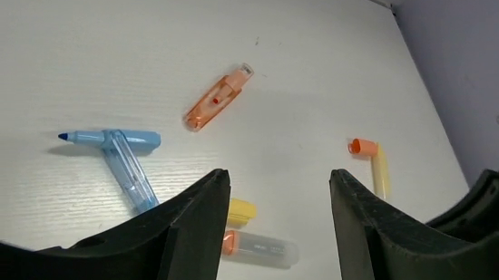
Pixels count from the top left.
Looking at a see-through print of this image from the printed side, is the orange cap near 361,147 to the left or right of the orange highlighter near 227,90?
Answer: Right.
Which side edge of the image is the yellow cap near 240,212 not nearer to than the orange cap near 361,147, right or left?
Answer: Right.
